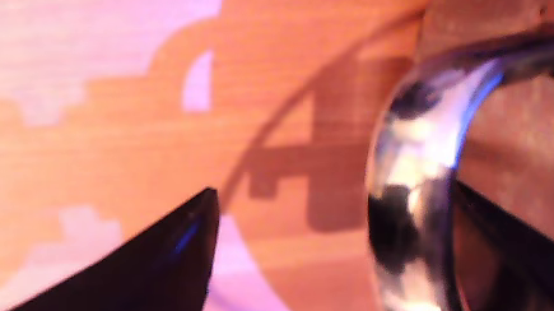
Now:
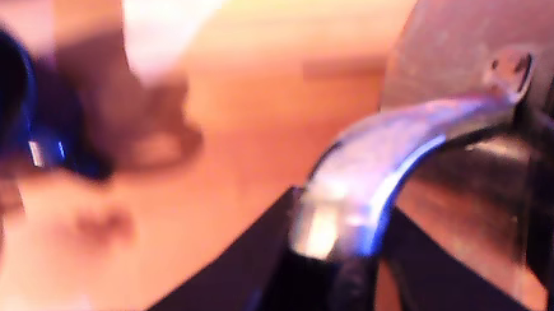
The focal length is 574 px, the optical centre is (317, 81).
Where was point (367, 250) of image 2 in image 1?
moved
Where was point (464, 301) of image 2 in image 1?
on the gripper
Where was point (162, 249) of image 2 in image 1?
out of view
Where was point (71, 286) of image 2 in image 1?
out of view
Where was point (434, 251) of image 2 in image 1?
on the gripper
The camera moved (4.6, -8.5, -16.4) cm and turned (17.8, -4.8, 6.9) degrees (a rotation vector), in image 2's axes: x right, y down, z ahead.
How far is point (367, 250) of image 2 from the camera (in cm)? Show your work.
Match in image 1: it moved, so can't triangulate
Depth ≈ 9.4 cm
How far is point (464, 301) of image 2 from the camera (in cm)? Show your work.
Match in image 1: it moves with the camera, so can't triangulate
Depth ≈ 8.2 cm
